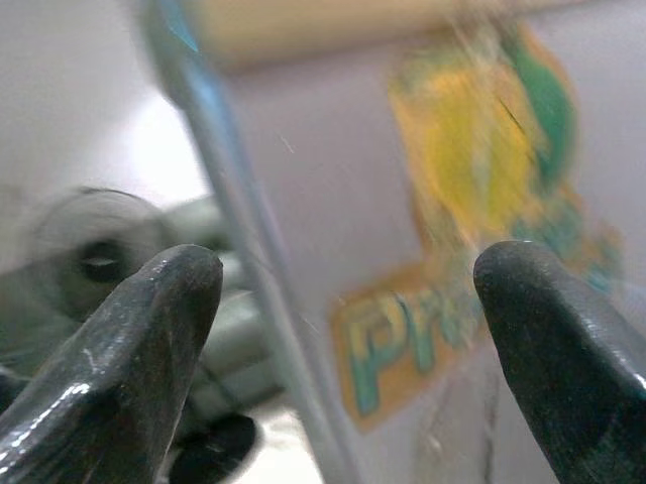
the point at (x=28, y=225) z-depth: 817mm
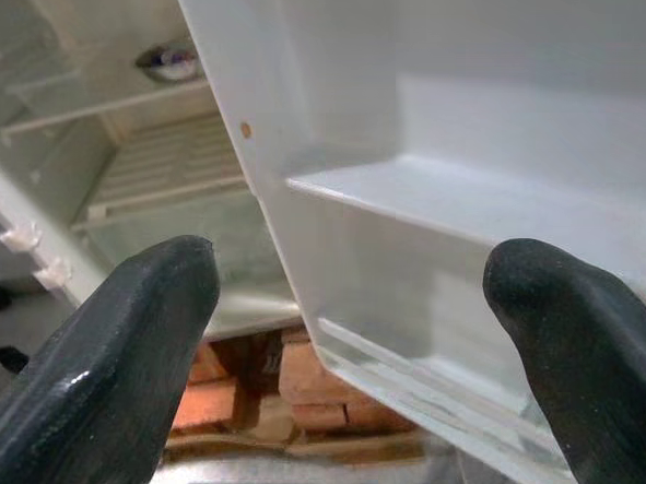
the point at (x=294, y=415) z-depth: 841mm
